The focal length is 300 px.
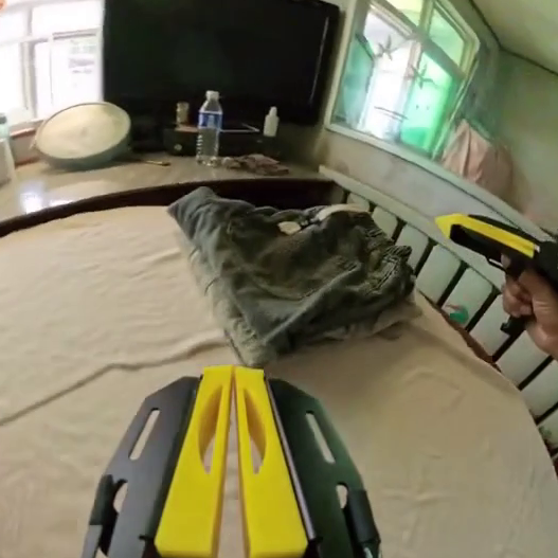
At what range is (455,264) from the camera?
112.7 cm

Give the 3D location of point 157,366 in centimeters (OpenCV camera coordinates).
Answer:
(-19.4, 13.3, 43.5)

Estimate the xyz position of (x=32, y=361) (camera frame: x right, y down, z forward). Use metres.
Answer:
(-0.404, 0.108, 0.372)

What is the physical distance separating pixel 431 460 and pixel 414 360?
0.233 m

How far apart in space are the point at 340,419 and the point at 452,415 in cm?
27.8

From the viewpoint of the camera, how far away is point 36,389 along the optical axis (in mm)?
337

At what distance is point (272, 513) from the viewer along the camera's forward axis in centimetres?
5.7

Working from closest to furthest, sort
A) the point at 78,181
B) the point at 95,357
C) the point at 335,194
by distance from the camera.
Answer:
the point at 95,357, the point at 78,181, the point at 335,194

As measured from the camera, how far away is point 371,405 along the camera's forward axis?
49.4cm

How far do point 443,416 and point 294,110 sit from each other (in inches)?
58.96

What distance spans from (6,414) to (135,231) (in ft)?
1.817

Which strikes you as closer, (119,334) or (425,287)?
(119,334)

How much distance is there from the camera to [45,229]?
0.689 meters

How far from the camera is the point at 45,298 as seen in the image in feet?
1.605

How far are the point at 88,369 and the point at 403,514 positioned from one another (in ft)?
1.812

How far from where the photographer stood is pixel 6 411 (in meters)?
0.290

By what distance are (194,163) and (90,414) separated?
3.533ft

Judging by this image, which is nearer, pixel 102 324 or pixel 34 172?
pixel 102 324

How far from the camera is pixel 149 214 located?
2.739ft

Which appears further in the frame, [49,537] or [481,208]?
[481,208]

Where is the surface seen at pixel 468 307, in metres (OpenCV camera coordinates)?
(0.755, 0.065, 1.088)

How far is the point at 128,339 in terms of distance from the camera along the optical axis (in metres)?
0.462

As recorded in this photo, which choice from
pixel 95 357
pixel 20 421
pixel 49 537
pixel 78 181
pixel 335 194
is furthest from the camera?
pixel 335 194
